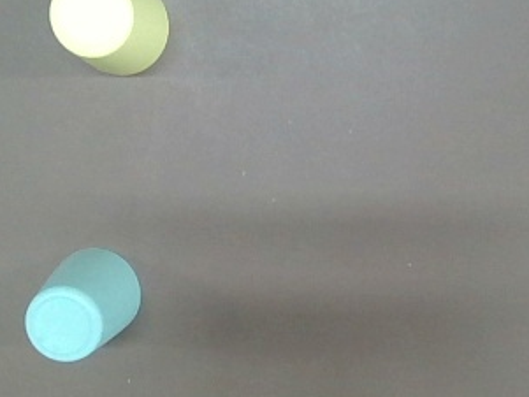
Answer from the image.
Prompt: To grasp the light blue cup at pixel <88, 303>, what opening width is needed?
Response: Measured across, the light blue cup at pixel <88, 303> comes to 6.5 centimeters.

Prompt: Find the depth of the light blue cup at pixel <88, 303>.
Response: The estimated depth of the light blue cup at pixel <88, 303> from the camera is 48.0 centimeters.

